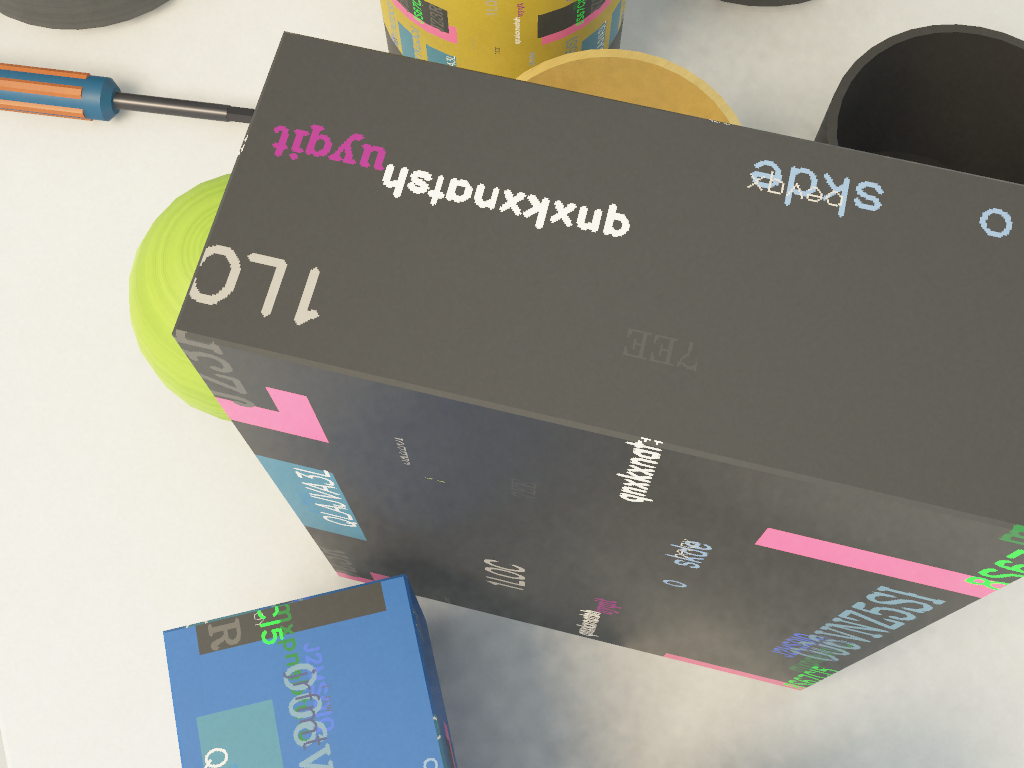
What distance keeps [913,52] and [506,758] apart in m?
0.261

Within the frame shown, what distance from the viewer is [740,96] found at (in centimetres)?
47.0

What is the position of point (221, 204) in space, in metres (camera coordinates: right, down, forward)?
(-0.052, -0.032, 0.218)

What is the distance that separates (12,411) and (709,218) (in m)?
0.299

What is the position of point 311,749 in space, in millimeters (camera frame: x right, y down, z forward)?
(-51, 93, 312)

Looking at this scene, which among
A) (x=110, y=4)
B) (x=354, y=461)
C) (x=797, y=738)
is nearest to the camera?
(x=354, y=461)

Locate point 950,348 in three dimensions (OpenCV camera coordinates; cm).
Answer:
(7.4, -0.6, 20.7)

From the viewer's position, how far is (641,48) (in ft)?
1.567

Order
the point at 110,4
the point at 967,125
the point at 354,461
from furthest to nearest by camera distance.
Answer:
1. the point at 110,4
2. the point at 967,125
3. the point at 354,461

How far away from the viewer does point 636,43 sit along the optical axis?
47.9 cm

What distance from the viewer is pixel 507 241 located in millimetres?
215

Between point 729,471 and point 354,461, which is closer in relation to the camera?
point 729,471

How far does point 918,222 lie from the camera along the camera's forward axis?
21.6cm

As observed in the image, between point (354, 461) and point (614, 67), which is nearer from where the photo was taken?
point (354, 461)

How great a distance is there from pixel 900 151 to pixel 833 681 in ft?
0.645

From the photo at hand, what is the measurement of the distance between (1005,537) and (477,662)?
0.225 metres

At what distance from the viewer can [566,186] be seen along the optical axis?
0.717 feet

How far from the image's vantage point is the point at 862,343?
208 millimetres

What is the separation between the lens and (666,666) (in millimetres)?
396

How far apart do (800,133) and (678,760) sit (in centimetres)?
23.4

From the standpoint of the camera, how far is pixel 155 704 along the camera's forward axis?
15.46 inches

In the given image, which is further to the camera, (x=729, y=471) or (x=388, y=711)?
(x=388, y=711)

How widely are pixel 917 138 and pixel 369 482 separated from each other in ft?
0.896
